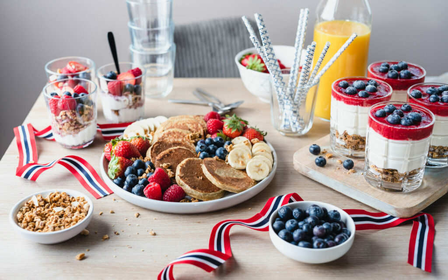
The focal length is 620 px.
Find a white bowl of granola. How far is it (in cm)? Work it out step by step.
Pixel: (51, 215)
Endpoints: (10, 222), (92, 209)
Span in the image = √((92 − 10)² + (222 − 209)²) = 83 px
Real span ≈ 10.6 cm
Depth = focal length × real span ÷ span in the image = 620 × 10.6 ÷ 83 = 79.2 cm
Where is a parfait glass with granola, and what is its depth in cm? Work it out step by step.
Pixel: (72, 111)
Endpoints: (67, 79), (78, 148)
Span in the image = √((78 − 67)² + (148 − 79)²) = 70 px
Real span ≈ 11.1 cm
Depth = focal length × real span ÷ span in the image = 620 × 11.1 ÷ 70 = 98.3 cm
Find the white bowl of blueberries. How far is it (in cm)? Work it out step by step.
Pixel: (311, 231)
Endpoints: (269, 227), (354, 236)
Span in the image = √((354 − 269)² + (236 − 227)²) = 85 px
Real span ≈ 10.2 cm
Depth = focal length × real span ÷ span in the image = 620 × 10.2 ÷ 85 = 74.4 cm
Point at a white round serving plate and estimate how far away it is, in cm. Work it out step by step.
Pixel: (190, 205)
Endpoints: (118, 196), (268, 183)
Span in the image = √((268 − 118)² + (196 − 183)²) = 151 px
Real span ≈ 20.2 cm
Depth = focal length × real span ÷ span in the image = 620 × 20.2 ÷ 151 = 82.9 cm
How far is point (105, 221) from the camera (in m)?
0.816
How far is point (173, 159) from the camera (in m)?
0.906
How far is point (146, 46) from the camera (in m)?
1.218
